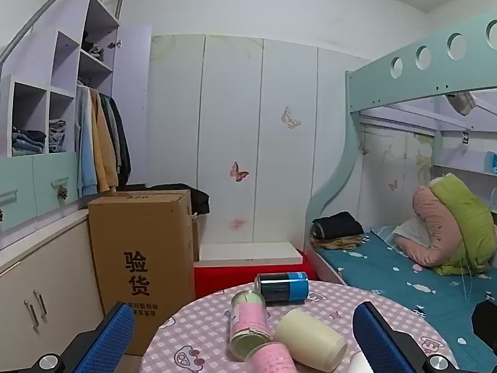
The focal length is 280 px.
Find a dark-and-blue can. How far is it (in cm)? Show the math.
Pixel: (281, 288)
Opposite edges: (280, 272), (282, 305)
Size in the image = √((282 - 280)² + (305 - 272)²) = 33 px
True size ≈ 7.3 cm
Depth = focal length · true size / size in the image = 280 · 7.3 / 33 = 61.9 cm
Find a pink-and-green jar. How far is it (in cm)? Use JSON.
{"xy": [248, 324], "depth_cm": 41.6}
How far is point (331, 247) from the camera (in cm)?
167.9
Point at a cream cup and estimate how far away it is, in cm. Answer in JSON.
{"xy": [311, 340], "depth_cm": 37.7}
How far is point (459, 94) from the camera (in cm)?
80.0
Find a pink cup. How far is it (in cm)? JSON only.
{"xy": [273, 369], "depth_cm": 33.0}
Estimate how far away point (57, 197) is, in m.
0.982
